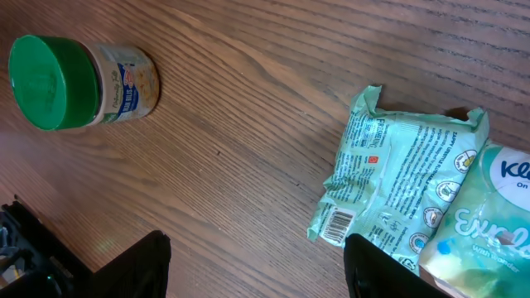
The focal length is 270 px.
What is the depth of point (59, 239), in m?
0.395
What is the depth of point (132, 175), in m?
0.294
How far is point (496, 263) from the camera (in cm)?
12.3
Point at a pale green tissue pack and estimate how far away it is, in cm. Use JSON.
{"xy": [407, 153], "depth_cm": 14.5}
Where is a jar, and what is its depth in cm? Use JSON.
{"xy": [85, 84], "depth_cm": 18.4}
